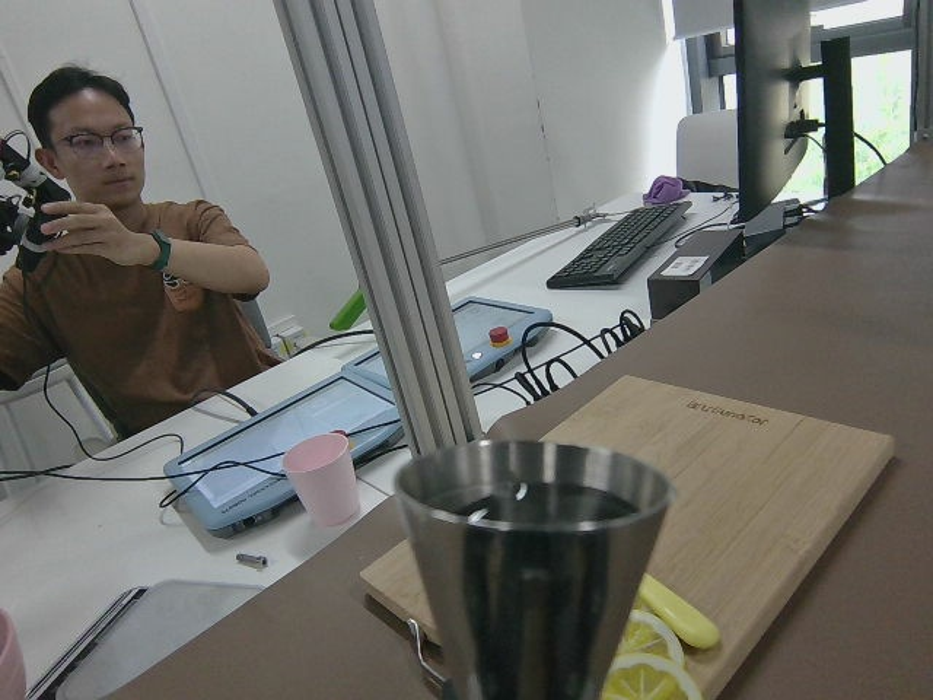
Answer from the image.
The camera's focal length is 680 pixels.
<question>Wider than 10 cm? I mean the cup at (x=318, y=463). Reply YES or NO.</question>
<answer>NO</answer>
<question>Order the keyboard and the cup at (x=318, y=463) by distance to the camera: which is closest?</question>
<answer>the cup</answer>
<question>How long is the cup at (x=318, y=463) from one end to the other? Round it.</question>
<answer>10 cm</answer>
